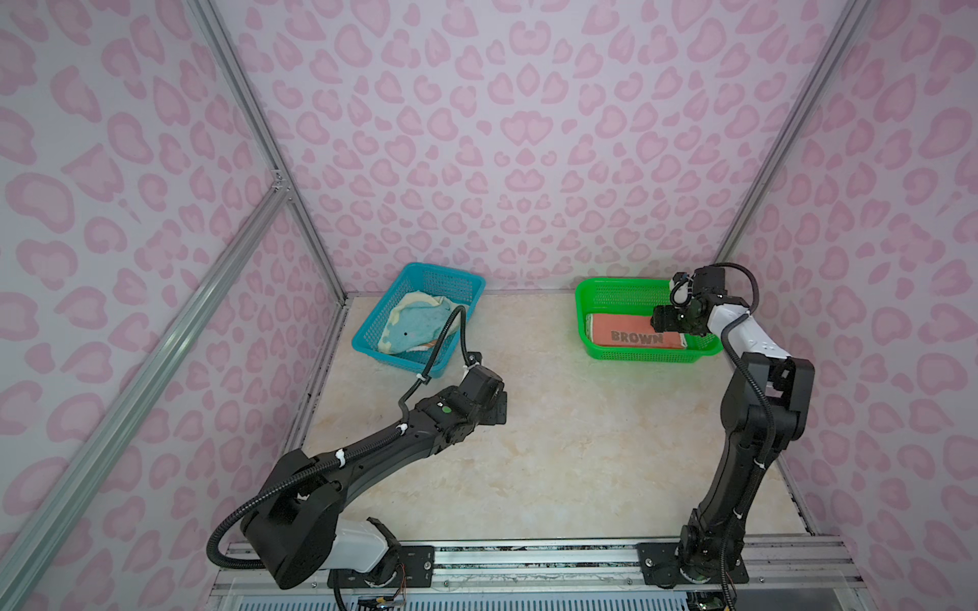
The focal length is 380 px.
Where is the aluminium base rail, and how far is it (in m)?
(824, 572), 0.739 m
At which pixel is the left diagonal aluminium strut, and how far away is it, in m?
(157, 370), 0.581 m
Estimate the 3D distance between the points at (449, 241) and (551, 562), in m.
0.847
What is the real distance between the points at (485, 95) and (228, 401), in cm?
84.9
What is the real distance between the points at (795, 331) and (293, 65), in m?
1.257
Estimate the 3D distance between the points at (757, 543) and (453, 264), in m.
1.012
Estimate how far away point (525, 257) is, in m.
1.168
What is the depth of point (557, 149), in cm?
92.8
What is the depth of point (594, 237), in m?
1.112
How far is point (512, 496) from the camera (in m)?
0.837
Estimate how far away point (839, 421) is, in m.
0.787
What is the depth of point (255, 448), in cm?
86.7
